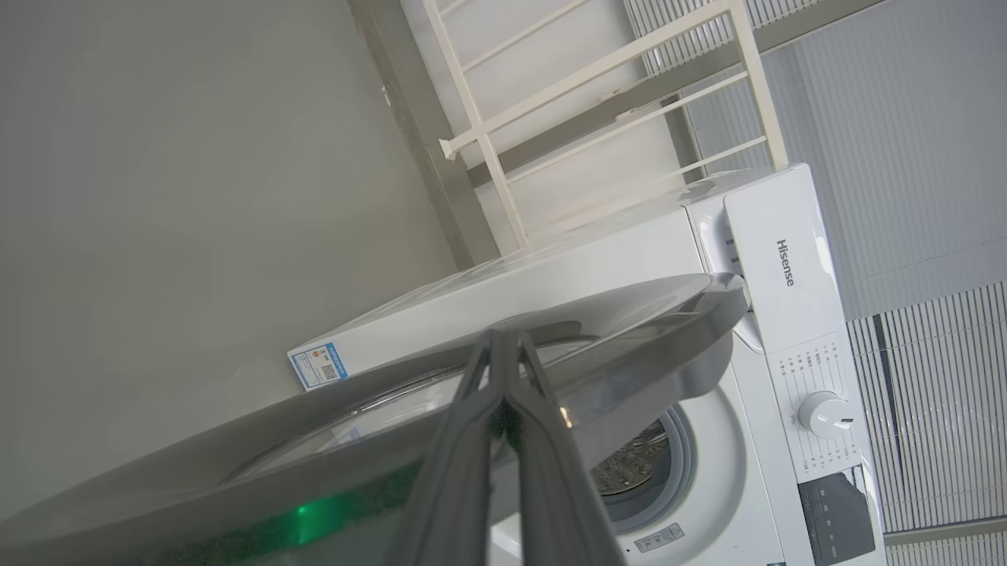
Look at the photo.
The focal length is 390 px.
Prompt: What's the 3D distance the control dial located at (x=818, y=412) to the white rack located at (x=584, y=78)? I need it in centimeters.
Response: 102.8cm

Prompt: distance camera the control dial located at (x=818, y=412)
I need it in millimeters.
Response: 439mm

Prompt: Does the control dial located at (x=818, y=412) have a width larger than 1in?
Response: Yes

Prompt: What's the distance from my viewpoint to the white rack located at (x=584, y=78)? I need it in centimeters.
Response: 109.5cm

